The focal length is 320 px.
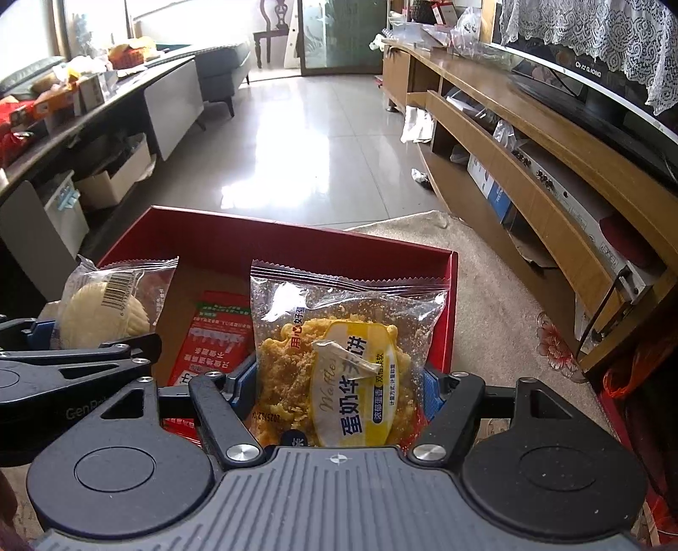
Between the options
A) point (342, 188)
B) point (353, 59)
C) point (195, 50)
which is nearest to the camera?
point (342, 188)

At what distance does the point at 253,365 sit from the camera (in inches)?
4.66

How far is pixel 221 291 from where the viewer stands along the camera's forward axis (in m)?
0.27

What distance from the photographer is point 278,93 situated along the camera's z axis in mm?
1670

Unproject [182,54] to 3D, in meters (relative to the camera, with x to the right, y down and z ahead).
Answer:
(-0.749, -1.115, 1.064)

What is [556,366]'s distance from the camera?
21.7 centimetres

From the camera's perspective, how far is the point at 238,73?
1.33m

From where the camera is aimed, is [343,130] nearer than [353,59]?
Yes

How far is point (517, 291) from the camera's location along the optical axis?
26.9cm

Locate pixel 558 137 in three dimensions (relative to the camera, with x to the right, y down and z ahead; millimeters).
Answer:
(277, -190, 294)

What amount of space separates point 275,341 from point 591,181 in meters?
0.35

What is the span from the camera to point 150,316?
0.14 metres

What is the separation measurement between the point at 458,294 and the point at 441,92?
65.4 centimetres

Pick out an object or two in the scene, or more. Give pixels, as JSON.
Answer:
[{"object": "clear-wrapped crumbly yellow waffle", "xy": [339, 373]}]

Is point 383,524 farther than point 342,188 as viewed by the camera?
No

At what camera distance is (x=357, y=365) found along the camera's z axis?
0.375 ft

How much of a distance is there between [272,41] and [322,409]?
334.3 cm

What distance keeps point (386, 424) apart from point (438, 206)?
31.86 inches
